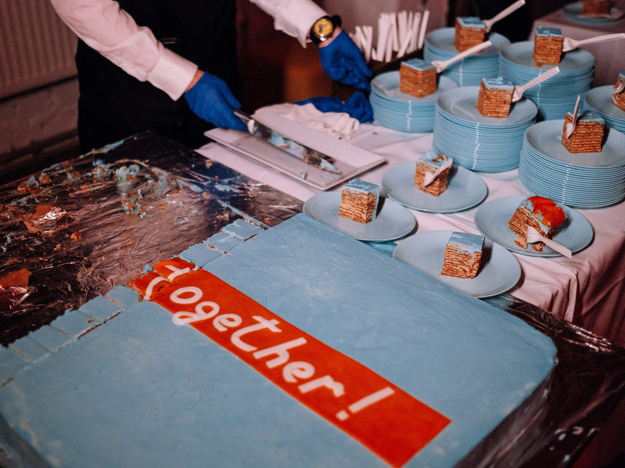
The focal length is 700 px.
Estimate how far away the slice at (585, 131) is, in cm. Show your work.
Endpoints: (562, 131), (604, 131)
True size: about 7.2 cm
Size in pixels = 604 - 562 = 42 px
Distance from the camera = focal length * true size / size in pixels = 700 * 7.2 / 42 = 120.0 cm
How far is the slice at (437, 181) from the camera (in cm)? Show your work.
Endpoints: (437, 156), (437, 196)
True size: about 7.5 cm
Size in pixels = 196 - 156 = 40 px
Distance from the camera = focal length * true size / size in pixels = 700 * 7.5 / 40 = 131.2 cm
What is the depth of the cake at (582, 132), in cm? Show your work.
Endpoints: (562, 130), (604, 130)
True size: about 7.2 cm
Size in pixels = 604 - 562 = 42 px
Distance from the camera = focal length * true size / size in pixels = 700 * 7.2 / 42 = 120.0 cm
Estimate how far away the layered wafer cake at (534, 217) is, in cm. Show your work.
Endpoints: (551, 199), (519, 246)
True size: about 9.5 cm
Size in pixels = sqrt((551 - 519)^2 + (246 - 199)^2) = 57 px
Distance from the camera = focal length * true size / size in pixels = 700 * 9.5 / 57 = 116.7 cm
